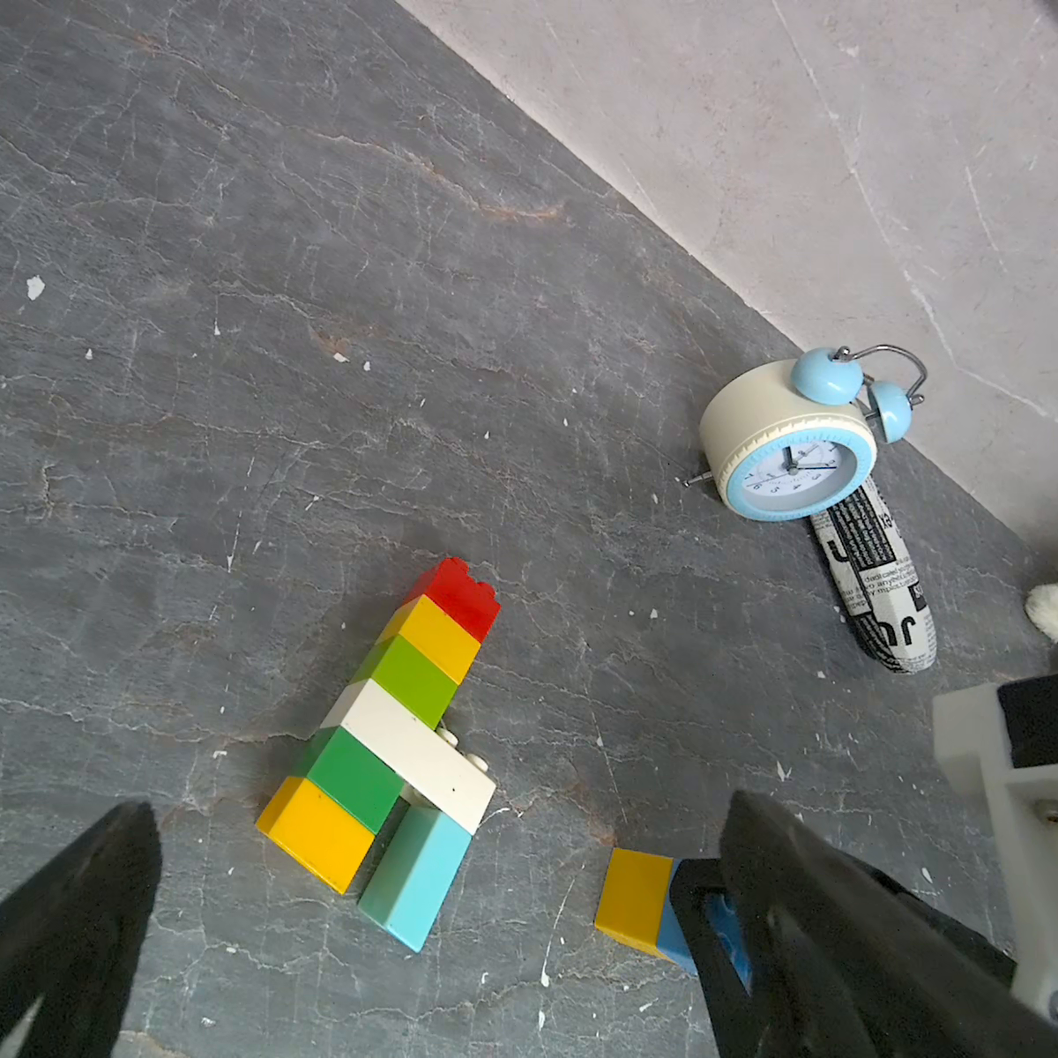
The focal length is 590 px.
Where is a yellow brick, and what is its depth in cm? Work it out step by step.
Position in the image: (306, 824)
Edges: (274, 797), (359, 866)
Apparent span = sqrt((359 - 274)**2 + (866 - 797)**2) = 109 px
Actual span ~ 3.6 cm
Distance from the camera = focal length * actual span / apparent span = 590 * 3.6 / 109 = 19.5 cm
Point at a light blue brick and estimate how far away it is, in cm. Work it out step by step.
Position in the image: (412, 879)
Edges: (383, 858), (447, 891)
Apparent span = sqrt((447 - 383)**2 + (891 - 858)**2) = 72 px
Actual span ~ 2.7 cm
Distance from the camera = focal length * actual span / apparent span = 590 * 2.7 / 72 = 22.1 cm
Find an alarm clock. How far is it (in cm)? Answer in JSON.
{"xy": [788, 428], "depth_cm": 32.0}
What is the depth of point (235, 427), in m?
0.265
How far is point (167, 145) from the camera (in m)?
0.299
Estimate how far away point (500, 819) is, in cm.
25.7
